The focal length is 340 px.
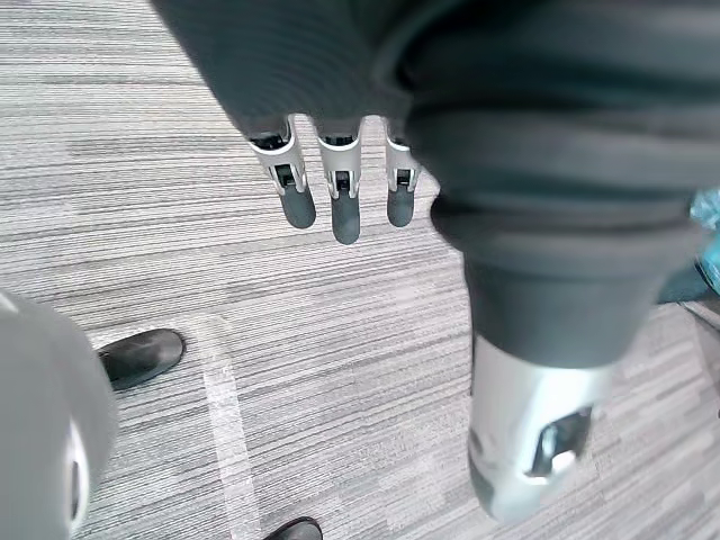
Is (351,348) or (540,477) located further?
(351,348)

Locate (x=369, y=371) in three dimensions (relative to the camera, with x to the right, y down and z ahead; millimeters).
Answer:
(1, 157, 572)

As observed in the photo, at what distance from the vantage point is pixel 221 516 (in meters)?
0.47

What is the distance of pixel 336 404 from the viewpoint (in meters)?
0.55

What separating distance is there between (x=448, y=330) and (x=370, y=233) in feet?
0.76

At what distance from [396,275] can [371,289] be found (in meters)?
0.06

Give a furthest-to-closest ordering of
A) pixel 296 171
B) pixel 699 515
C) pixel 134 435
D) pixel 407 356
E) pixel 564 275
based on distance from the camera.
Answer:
pixel 699 515
pixel 407 356
pixel 134 435
pixel 296 171
pixel 564 275

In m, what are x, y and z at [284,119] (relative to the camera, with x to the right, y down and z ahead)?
(-0.021, -0.039, 0.084)

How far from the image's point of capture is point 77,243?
46.3cm

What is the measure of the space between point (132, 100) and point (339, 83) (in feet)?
2.03

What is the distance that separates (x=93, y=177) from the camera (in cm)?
48.3

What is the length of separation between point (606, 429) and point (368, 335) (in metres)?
0.58

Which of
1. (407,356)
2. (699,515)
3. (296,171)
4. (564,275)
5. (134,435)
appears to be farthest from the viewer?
(699,515)

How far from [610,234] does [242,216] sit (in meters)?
0.56

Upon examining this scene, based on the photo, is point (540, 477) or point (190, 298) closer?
point (540, 477)

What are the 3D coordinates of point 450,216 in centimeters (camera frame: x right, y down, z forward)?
(1.3, -1.0, 5.5)

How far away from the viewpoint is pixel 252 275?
53.4 cm

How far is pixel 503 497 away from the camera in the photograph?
68mm

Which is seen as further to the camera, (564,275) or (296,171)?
(296,171)

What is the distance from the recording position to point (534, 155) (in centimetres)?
4.2

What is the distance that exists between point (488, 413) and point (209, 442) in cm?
52.6

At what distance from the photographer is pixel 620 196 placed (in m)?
0.05

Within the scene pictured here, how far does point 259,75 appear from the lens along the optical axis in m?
0.07
